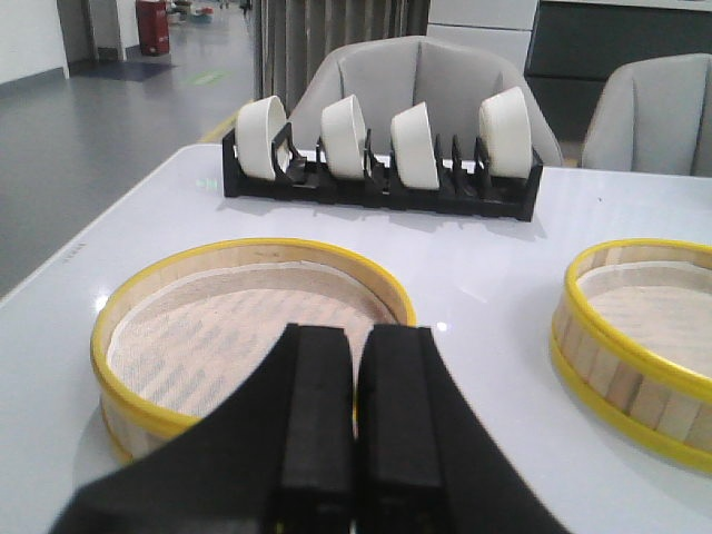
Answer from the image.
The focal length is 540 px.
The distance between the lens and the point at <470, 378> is 17.0 in.
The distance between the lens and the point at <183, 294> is 18.1 in.
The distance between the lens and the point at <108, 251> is 22.8 in.
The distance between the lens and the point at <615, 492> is 13.5 in.
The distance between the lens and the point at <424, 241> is 25.1 in.
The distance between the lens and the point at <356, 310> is 18.0 in.
